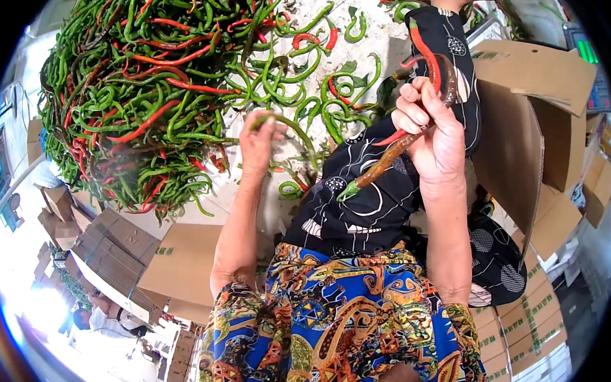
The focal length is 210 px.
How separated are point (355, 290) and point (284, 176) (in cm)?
42.3

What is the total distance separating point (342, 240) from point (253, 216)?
0.177 m

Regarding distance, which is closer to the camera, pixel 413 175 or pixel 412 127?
pixel 412 127

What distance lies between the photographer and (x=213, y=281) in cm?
32.4

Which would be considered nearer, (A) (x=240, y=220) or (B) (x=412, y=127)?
(B) (x=412, y=127)

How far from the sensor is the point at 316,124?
20.33 inches

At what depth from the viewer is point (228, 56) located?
1.342 ft

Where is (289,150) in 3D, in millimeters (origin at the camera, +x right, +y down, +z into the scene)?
(-43, -109, 562)

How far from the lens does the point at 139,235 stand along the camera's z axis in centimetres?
75.9

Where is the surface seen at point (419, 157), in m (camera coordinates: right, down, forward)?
(0.135, -0.040, 0.221)

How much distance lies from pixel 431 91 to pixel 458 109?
0.091 meters

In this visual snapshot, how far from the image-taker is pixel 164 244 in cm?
63.6

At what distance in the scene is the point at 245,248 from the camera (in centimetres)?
36.6

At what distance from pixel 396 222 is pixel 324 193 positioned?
0.408 ft

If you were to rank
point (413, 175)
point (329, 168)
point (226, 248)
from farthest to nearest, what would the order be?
point (329, 168), point (226, 248), point (413, 175)

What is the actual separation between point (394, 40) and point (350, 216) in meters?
0.433

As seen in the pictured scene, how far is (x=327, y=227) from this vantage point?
1.023 feet

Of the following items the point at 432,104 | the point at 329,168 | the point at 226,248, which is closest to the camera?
the point at 432,104

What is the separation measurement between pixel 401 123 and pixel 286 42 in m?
0.361

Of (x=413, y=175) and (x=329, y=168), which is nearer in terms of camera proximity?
(x=413, y=175)

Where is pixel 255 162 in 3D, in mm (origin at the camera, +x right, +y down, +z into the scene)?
(-89, -51, 369)

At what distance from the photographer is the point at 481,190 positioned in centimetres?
57.0

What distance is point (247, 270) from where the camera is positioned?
0.358 m
